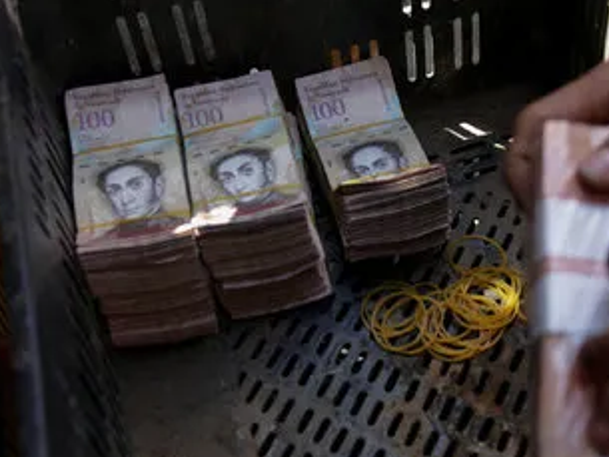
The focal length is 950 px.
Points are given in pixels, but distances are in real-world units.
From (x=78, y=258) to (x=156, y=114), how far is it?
18cm

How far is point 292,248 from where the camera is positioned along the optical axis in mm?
855

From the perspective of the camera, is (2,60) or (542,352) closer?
(542,352)

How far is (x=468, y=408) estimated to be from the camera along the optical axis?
0.85m

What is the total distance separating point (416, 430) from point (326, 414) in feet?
0.26

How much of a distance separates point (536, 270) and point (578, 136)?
9cm

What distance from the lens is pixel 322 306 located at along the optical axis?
3.03ft

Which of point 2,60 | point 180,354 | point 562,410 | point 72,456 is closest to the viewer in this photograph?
point 562,410

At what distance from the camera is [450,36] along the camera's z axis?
1000mm

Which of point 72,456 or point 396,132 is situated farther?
point 396,132

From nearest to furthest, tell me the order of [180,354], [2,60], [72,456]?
1. [72,456]
2. [2,60]
3. [180,354]

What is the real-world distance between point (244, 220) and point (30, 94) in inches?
8.4

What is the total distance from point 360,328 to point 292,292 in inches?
2.9

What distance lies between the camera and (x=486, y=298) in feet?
2.96

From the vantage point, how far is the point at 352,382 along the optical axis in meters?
0.87

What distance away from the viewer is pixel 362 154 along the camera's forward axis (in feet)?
3.01

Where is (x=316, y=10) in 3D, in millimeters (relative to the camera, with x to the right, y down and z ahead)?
(12, -216, 947)

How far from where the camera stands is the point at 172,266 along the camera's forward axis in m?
0.84

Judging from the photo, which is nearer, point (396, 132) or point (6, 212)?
point (6, 212)

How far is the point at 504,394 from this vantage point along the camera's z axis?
85 cm

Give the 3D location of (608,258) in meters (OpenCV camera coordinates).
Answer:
(0.16, 0.02, 0.51)

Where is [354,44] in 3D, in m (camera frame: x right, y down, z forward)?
(0.05, -0.19, 0.98)

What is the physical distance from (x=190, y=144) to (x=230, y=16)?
135mm
